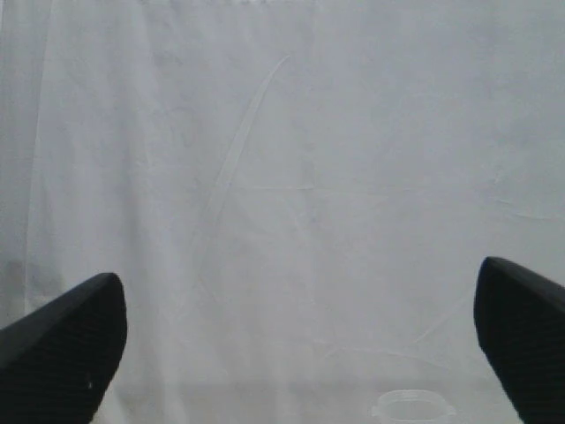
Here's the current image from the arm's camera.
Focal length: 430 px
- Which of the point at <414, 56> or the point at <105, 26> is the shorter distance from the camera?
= point at <414, 56>
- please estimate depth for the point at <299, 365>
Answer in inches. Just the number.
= 29.0
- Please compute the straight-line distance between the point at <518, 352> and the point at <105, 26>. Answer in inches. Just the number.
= 36.0
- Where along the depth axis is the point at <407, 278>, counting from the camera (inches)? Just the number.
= 27.4
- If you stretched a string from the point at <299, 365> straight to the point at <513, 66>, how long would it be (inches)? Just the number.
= 23.1
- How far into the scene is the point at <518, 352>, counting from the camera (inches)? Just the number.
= 3.9
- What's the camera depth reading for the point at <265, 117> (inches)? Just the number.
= 30.1
